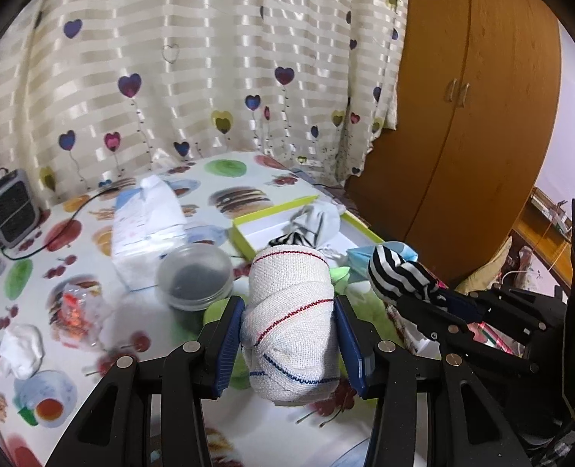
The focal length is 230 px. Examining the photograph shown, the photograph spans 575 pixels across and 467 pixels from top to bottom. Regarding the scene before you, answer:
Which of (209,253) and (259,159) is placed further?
(259,159)

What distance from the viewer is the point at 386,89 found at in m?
0.739

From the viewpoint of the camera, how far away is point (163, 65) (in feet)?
1.250

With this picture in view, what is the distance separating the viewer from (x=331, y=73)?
68.5cm

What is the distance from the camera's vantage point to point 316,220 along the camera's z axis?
286mm

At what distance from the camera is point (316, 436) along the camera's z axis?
0.137 meters

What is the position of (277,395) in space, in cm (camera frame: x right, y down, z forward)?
(-0.4, 6.8, 8.2)

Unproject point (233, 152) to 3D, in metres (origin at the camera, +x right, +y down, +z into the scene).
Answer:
(-0.134, -0.205, 0.553)

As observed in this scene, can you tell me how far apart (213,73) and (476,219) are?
1.003 meters

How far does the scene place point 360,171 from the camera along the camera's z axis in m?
0.975

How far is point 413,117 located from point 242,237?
35.09 inches

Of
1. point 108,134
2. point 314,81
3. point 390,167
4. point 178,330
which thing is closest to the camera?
point 178,330

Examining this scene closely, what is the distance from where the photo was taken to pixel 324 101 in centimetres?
75.3

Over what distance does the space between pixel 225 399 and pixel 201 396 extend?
128mm

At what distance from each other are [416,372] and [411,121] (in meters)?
0.997

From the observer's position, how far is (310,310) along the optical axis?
0.319ft

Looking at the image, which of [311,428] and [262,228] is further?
[262,228]

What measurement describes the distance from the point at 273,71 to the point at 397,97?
54.4 centimetres

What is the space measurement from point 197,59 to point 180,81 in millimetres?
72

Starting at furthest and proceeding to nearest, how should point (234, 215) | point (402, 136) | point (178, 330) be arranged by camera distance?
point (402, 136) > point (234, 215) > point (178, 330)

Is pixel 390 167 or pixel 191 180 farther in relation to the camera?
pixel 390 167

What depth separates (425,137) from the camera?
763mm

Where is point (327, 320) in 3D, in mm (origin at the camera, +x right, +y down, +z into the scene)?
(18, 39, 98)
